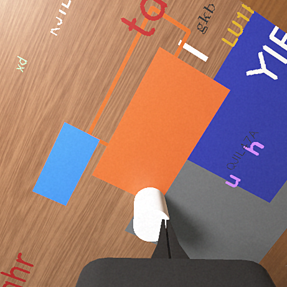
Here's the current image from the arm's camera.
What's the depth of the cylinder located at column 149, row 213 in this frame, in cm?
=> Its depth is about 19.0 cm.
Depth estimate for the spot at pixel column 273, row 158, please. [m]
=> Roughly 0.223 m from the viewpoint.
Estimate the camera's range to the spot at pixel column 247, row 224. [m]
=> It's roughly 0.243 m from the lens.
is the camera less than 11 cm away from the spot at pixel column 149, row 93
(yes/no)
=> no
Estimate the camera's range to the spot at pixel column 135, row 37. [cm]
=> 19.1 cm or so.
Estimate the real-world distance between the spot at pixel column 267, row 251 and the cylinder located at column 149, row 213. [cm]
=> About 16.3 cm.
